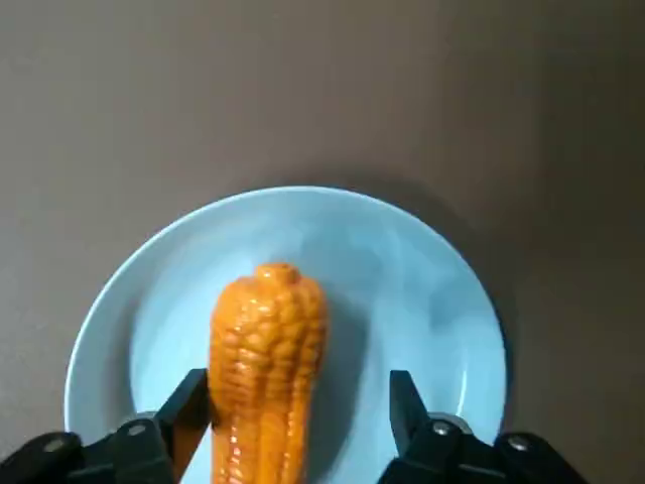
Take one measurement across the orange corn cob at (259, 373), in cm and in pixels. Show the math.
Real size ≈ 3.9 cm
Edge pixels: (209, 371), (316, 377)
Size in the image = sqrt((316 - 209)^2 + (377 - 371)^2) = 107 px
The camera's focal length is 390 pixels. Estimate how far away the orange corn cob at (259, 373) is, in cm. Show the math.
Distance = focal length * real size / size in the image = 390 * 3.9 / 107 = 14.2 cm
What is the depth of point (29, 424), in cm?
16.8
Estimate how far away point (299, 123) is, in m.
0.165
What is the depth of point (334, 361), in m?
0.180
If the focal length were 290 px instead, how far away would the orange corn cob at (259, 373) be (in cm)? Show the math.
Distance = focal length * real size / size in the image = 290 * 3.9 / 107 = 10.6 cm
